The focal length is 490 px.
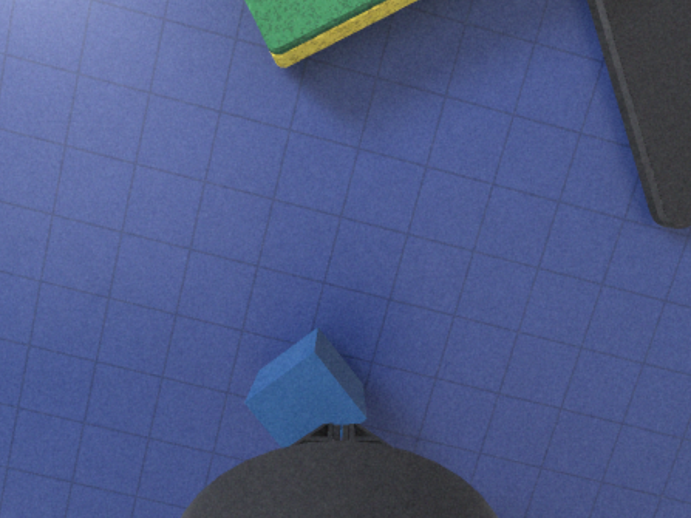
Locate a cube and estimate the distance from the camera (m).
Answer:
[306,390], 0.177 m

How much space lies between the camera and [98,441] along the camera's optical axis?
213 mm

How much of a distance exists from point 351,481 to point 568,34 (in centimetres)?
18.5

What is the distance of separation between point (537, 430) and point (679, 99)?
0.15 metres

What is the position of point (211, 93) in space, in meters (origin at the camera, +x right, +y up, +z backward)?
(-0.054, 0.066, -0.193)

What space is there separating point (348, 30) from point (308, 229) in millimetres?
78

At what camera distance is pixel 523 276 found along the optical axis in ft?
0.67

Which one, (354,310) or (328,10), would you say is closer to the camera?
(328,10)

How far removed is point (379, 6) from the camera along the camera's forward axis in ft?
0.57

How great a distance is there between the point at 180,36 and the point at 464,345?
171 millimetres

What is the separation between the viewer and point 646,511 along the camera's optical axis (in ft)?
0.72

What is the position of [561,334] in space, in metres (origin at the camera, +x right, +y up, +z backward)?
(0.093, -0.033, -0.208)

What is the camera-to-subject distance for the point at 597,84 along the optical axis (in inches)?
7.64

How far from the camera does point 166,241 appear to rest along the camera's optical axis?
20.1 centimetres

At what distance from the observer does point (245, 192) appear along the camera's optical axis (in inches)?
7.83

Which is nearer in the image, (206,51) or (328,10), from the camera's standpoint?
(328,10)

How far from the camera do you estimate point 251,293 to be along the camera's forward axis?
0.20 metres
